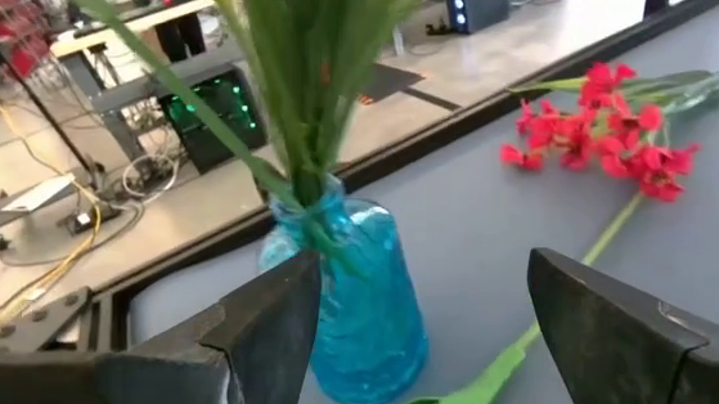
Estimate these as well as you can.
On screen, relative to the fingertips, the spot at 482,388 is lower.
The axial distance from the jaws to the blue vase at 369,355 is 5 centimeters.
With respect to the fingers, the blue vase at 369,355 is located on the left.
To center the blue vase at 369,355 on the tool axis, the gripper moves 2 centimeters left and 8 centimeters down.
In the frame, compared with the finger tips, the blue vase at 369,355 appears lower.
